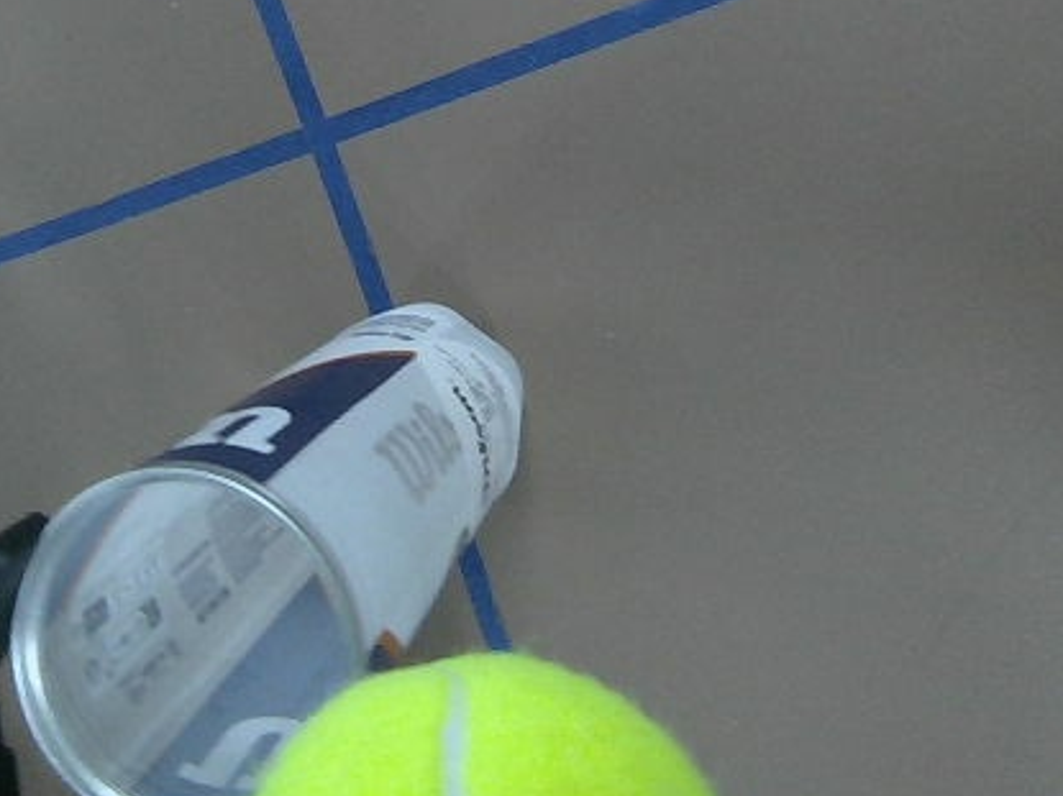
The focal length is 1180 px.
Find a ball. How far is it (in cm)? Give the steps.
Pixel: (472, 756)
Edge pixels: (277, 756), (687, 756)
Span in pixels = 687 - 277 = 410 px
Physical span ≈ 5.0 cm
Distance = focal length · physical span / span in pixels = 1180 · 5.0 / 410 = 14.4 cm
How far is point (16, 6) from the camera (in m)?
0.463
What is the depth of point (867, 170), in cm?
39.5
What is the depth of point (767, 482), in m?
0.420
